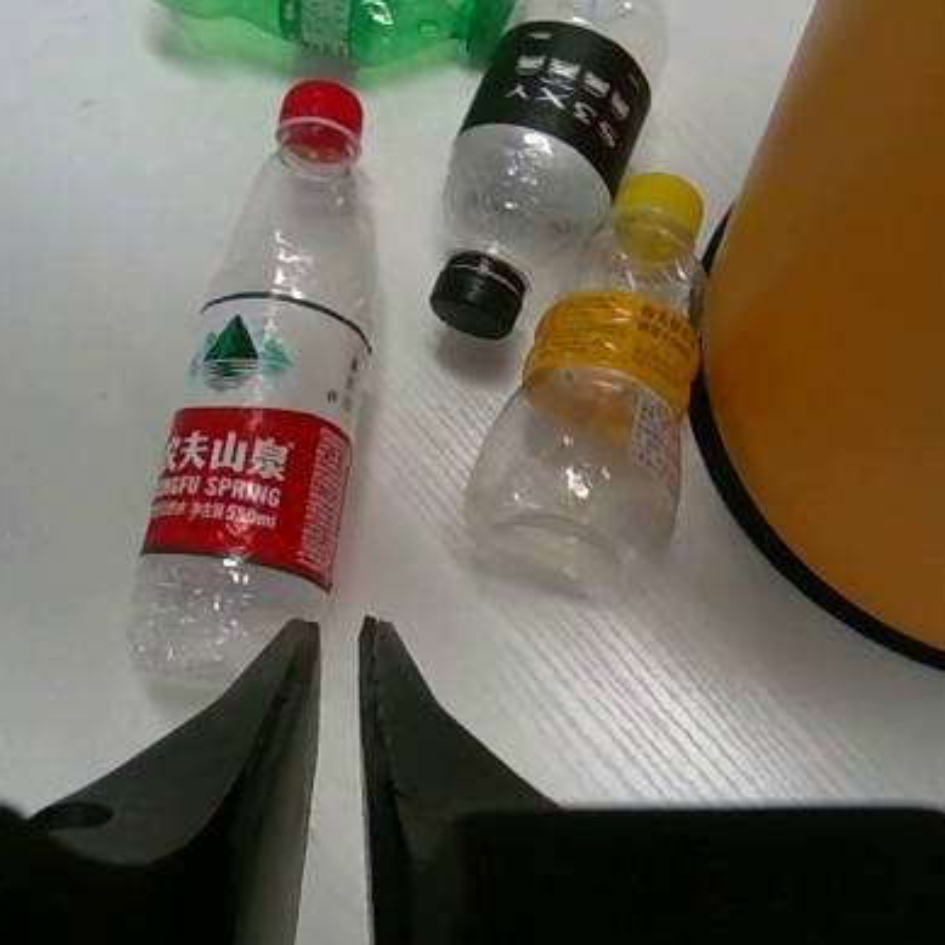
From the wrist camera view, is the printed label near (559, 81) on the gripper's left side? No.
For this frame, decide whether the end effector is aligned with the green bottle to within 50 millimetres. Yes.
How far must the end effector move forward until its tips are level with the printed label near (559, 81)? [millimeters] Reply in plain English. The gripper's remaining advance to be level with the printed label near (559, 81) is 243 millimetres.
